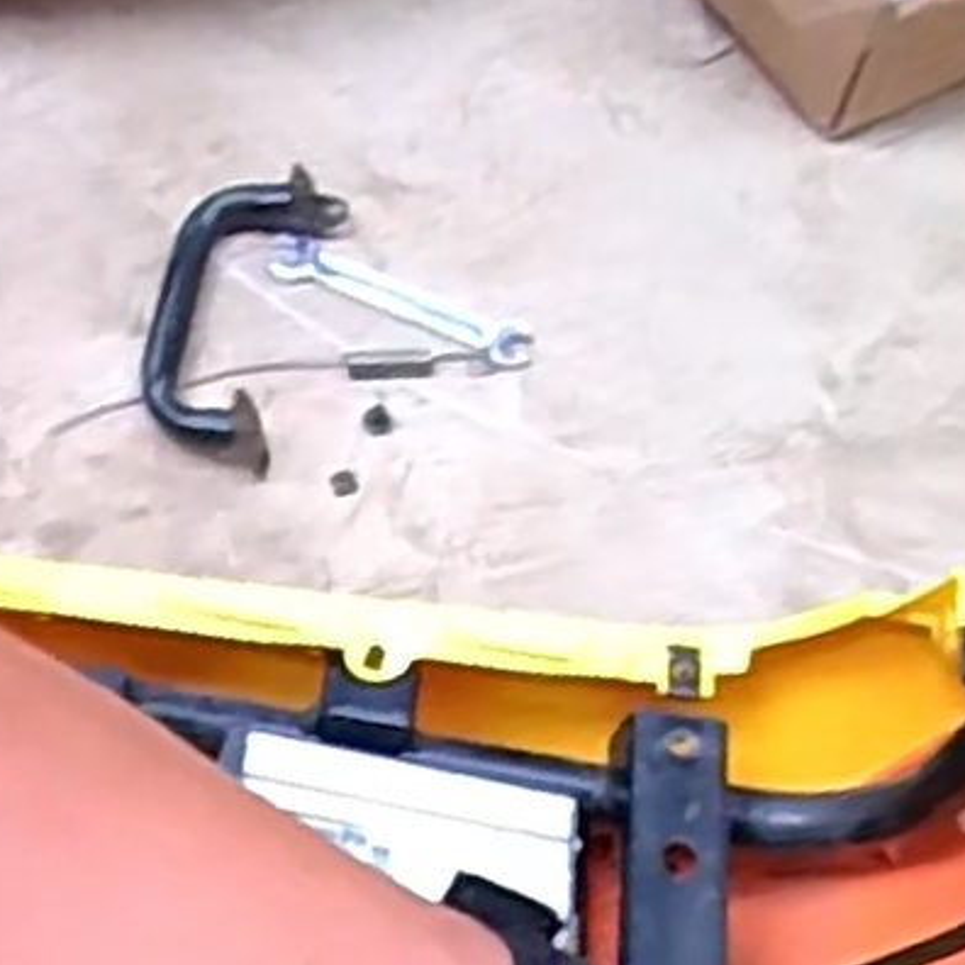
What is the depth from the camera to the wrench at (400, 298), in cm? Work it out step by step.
Opposite edges: (271, 253), (528, 364)
True span across the view ≈ 13.3 cm
Span in the image = √((528 − 271)² + (364 − 253)²) = 280 px
Focal length ≈ 1700 px
Distance from the camera = focal length × true span ÷ span in the image = 1700 × 13.3 ÷ 280 = 80.8 cm
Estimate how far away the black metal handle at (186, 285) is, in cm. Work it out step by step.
Opposite edges: (299, 166), (209, 454)
True span across the view ≈ 14.1 cm
Span in the image = √((299 − 209)² + (454 − 166)²) = 302 px
Distance from the camera = focal length × true span ÷ span in the image = 1700 × 14.1 ÷ 302 = 79.4 cm
